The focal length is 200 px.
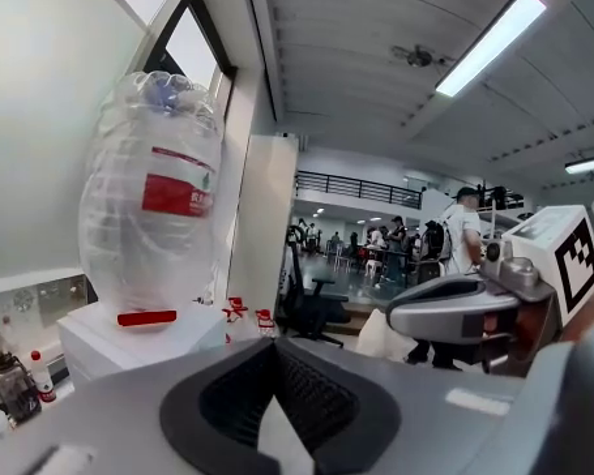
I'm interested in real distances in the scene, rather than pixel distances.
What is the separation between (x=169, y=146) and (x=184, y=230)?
14.0 cm

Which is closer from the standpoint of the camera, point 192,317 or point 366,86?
point 192,317

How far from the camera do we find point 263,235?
151.5cm

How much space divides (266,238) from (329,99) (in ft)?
6.935

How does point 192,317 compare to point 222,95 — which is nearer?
point 192,317

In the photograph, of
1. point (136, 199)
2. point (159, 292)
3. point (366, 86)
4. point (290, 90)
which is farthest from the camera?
point (290, 90)

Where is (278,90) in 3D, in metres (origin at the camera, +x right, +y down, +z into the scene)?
(-0.177, -1.726, 2.013)

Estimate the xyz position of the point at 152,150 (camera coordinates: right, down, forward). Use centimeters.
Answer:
(-21.4, -13.5, 23.8)

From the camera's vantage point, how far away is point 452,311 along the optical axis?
121 millimetres

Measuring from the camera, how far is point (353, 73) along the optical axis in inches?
70.87

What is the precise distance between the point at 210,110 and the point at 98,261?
0.338 meters

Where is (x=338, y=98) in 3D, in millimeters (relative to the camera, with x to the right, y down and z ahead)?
(574, -1803, 2276)

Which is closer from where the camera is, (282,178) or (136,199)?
(136,199)

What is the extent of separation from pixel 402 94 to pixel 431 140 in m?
1.210

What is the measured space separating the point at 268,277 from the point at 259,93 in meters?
1.668

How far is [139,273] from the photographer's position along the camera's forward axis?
253 mm

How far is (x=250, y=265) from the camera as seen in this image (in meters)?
1.517

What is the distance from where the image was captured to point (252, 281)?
151.5 centimetres

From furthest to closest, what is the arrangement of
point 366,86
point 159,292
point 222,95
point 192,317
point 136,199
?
point 366,86
point 222,95
point 192,317
point 159,292
point 136,199

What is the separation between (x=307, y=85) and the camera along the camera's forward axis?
6.861ft

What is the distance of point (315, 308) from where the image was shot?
1.623 metres

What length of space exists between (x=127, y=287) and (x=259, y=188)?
4.444 ft

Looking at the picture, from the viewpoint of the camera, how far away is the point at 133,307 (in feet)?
0.842
